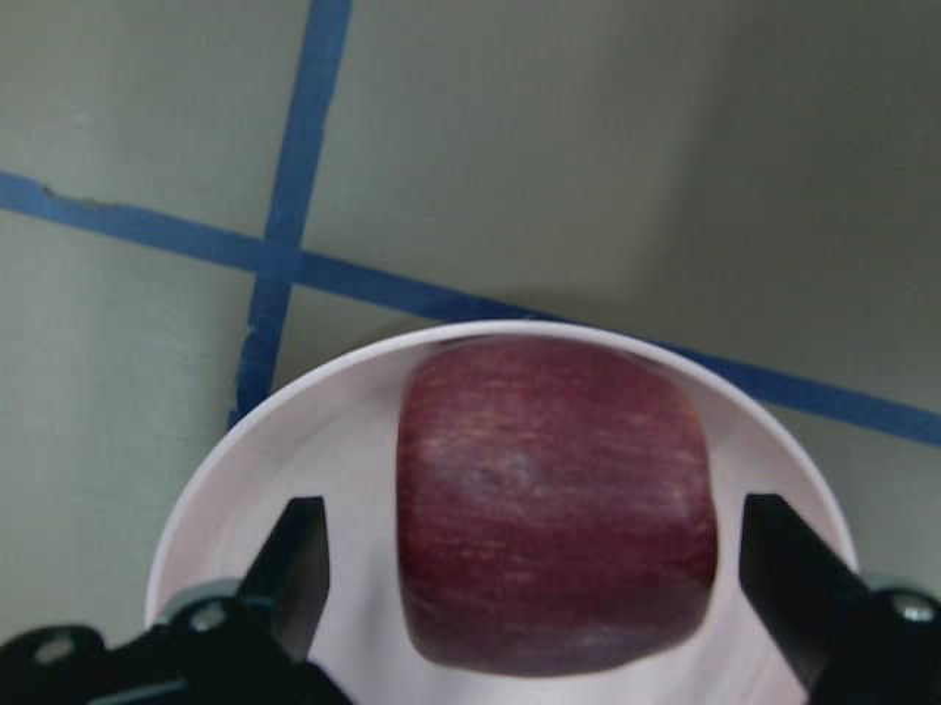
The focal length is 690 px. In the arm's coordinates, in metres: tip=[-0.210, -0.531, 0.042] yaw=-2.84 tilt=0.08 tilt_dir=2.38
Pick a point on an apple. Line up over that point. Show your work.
Apple: at (556, 513)
Spot straight below the gripper: (531, 516)
Error right in the image ≈ 0.002 m
Error up in the image ≈ 0.019 m
Image right, in the arm's axes = (cos(yaw), sin(yaw)) = (cos(-2.84), sin(-2.84)) = (-0.955, -0.297)
Image up, in the arm's axes = (-sin(yaw), cos(yaw)) = (0.297, -0.955)
Move = error right × image right + error up × image up = 0.002 × (-0.955, -0.297) + 0.019 × (0.297, -0.955) = (0.004, -0.019) m
Target = tip + move = (-0.210, -0.531) + (0.004, -0.019) = (-0.206, -0.550) m
Length of the move = √(0.004² + (-0.019)²) = 0.019 m
Already lined up (within 0.02 m)? 0.019 < 0.02, so yes
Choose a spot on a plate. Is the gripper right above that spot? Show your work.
Plate: at (321, 439)
Spot straight below the gripper: (531, 516)
Error right in the image ≈ -0.055 m
Error up in the image ≈ 0.007 m
Image right, in the arm's axes = (cos(yaw), sin(yaw)) = (cos(-2.84), sin(-2.84)) = (-0.955, -0.297)
Image up, in the arm's axes = (-sin(yaw), cos(yaw)) = (0.297, -0.955)
Move = error right × image right + error up × image up = -0.055 × (-0.955, -0.297) + 0.007 × (0.297, -0.955) = (0.055, 0.010) m
Target = tip + move = (-0.210, -0.531) + (0.055, 0.010) = (-0.155, -0.521) m
Length of the move = √(0.055² + 0.010²) = 0.056 m
Lined up (within 0.02 m)? 0.056 ≥ 0.02, so no
